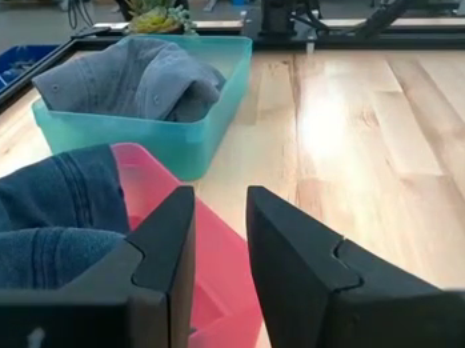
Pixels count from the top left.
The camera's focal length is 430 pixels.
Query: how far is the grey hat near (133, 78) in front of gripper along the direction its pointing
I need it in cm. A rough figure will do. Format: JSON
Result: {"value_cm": 36}
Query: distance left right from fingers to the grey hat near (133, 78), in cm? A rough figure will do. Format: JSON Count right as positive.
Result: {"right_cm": -6}
